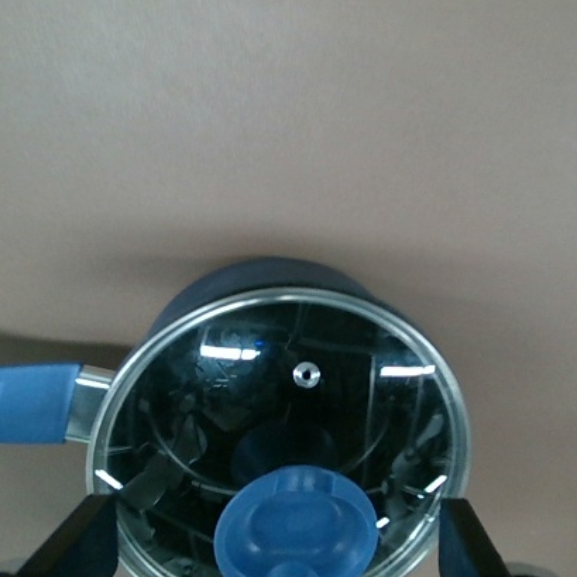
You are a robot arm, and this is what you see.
the lid located at x=268, y=380 vertical displacement from fingertip boresight, wrist camera (cm): up by 2.2
end effector to the lid located at x=268, y=380 axial (cm): 7.5
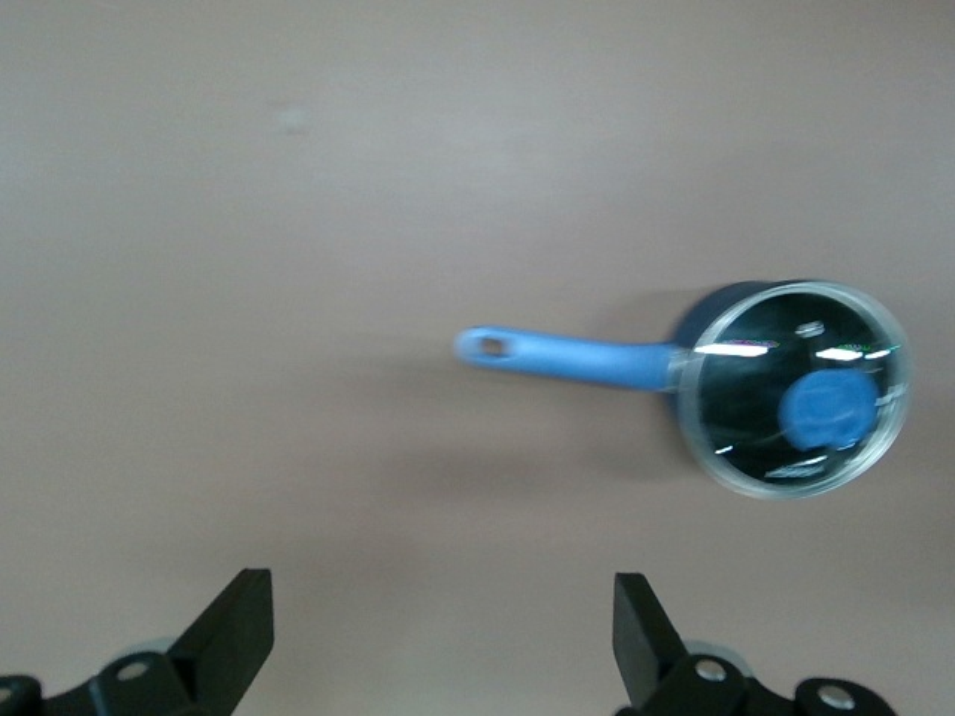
the lid vertical displacement from fingertip boresight, wrist camera (cm): up by 2.5
end effector to the lid axial (cm): 25.9
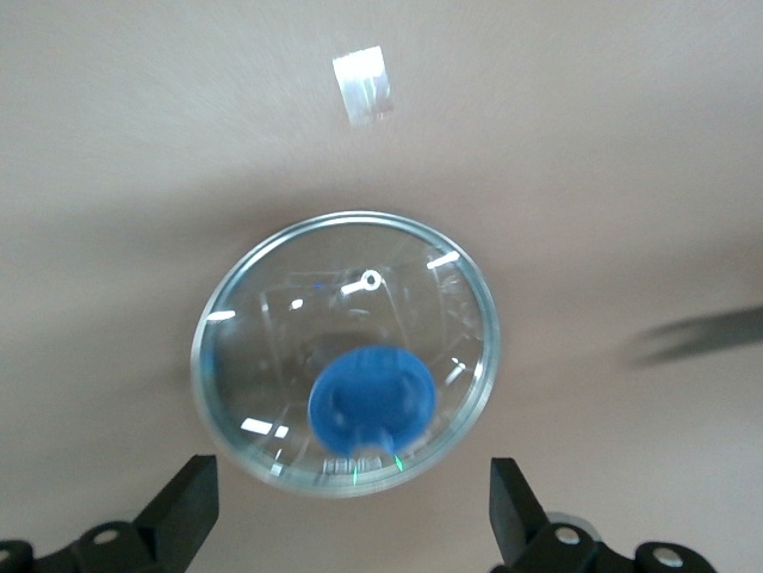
the lid vertical displacement from fingertip boresight, wrist camera (cm): up by 2.5
end effector to the lid axial (cm): 10.5
